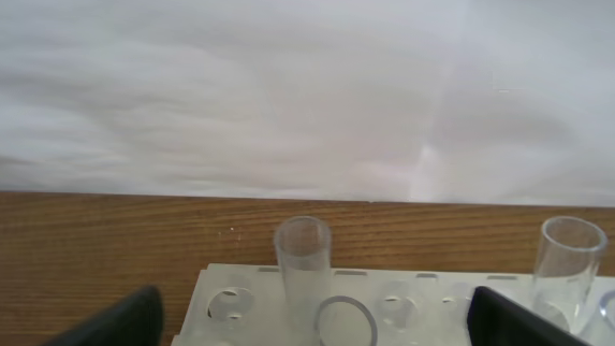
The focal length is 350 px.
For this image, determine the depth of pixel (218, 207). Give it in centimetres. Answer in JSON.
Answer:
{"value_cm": 30.4}
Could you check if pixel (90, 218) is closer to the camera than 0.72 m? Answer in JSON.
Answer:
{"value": true}
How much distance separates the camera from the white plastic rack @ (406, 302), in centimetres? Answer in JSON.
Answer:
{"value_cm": 13.0}
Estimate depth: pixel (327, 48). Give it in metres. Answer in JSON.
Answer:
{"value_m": 0.230}
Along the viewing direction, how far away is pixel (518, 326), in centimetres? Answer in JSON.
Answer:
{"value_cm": 6.7}
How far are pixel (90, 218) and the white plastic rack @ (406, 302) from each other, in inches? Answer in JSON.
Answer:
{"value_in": 10.8}
